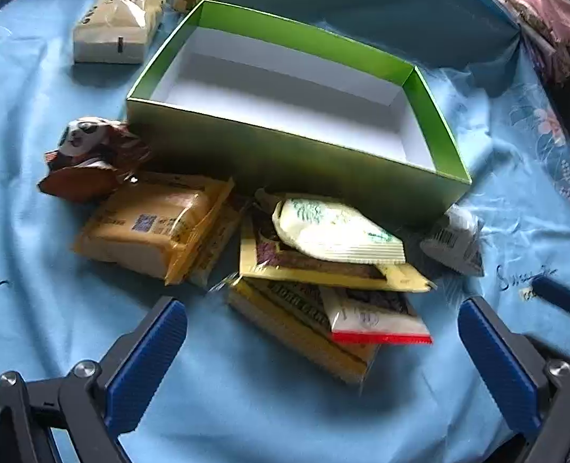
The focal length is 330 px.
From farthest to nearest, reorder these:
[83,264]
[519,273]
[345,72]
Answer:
[345,72] > [519,273] > [83,264]

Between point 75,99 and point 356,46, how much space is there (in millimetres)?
310

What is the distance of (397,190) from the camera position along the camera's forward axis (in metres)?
0.24

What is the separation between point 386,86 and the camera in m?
0.37

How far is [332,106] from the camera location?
35.5 cm

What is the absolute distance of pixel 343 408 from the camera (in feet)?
0.60

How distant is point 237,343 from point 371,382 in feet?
0.30

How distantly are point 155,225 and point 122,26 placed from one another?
0.23 metres

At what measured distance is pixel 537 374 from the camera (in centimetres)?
5.8

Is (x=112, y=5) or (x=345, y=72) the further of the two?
(x=345, y=72)

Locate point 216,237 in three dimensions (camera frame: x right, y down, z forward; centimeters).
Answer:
(-4.7, 0.4, 22.0)

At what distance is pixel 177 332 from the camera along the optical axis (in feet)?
0.36

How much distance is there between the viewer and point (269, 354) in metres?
0.19

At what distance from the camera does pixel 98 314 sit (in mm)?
172

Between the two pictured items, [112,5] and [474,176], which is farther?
[474,176]

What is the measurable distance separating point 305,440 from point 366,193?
0.18 m

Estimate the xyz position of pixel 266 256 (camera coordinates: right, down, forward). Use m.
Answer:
(-0.011, 0.014, 0.189)
